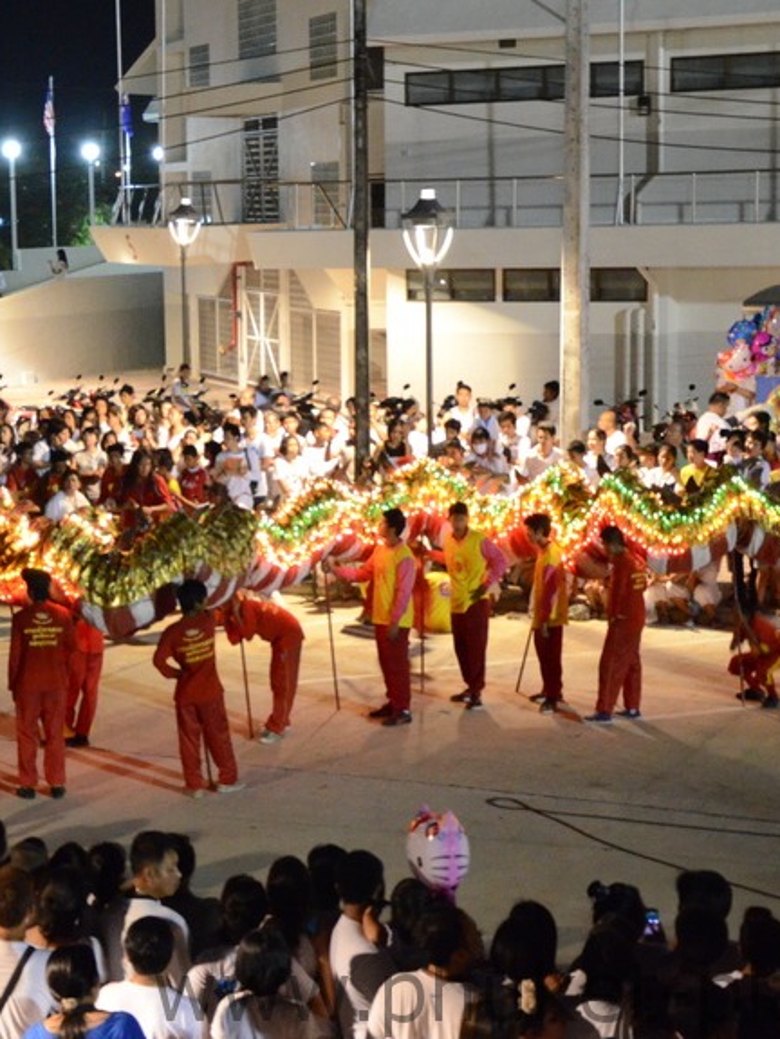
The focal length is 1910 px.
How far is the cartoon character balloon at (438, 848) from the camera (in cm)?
753.9
